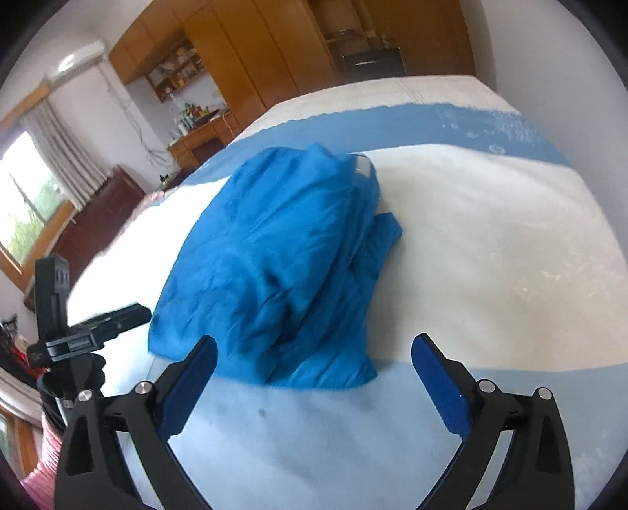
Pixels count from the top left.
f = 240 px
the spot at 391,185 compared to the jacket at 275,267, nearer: jacket at 275,267
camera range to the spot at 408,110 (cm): 46.8
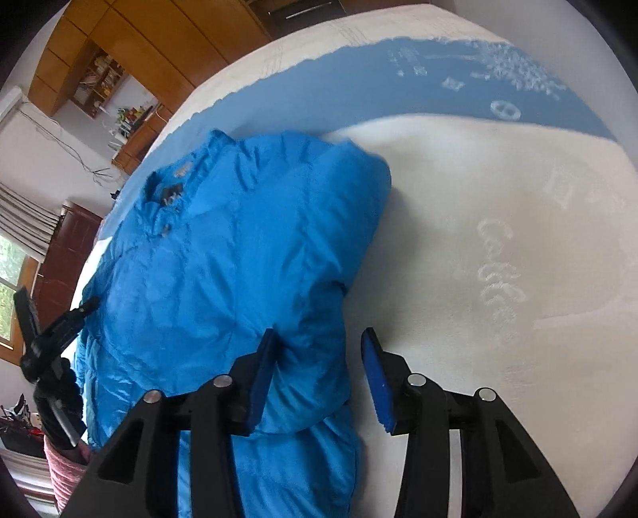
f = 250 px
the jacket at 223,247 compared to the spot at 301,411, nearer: spot at 301,411
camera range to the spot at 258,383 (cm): 7.9
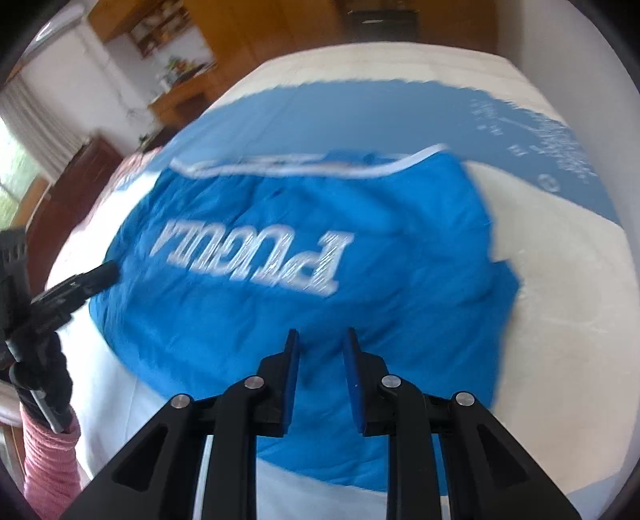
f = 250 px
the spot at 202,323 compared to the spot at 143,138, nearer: spot at 202,323
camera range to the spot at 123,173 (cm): 144.3
